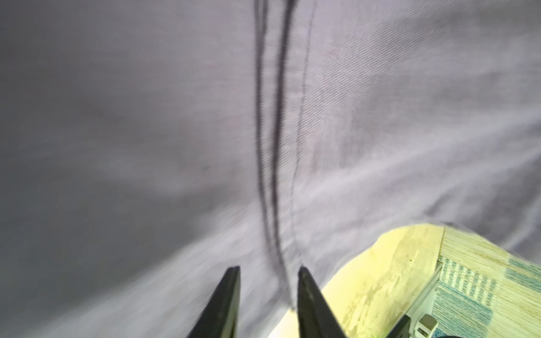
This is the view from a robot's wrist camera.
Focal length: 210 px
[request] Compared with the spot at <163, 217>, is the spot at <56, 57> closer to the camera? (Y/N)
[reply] Y
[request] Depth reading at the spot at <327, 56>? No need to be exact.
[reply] 10cm
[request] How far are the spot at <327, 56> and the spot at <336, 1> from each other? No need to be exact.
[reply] 2cm
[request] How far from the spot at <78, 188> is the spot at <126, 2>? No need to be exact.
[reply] 7cm
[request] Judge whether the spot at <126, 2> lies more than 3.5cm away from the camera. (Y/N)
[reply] Y
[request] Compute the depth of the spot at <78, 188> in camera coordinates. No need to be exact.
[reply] 8cm
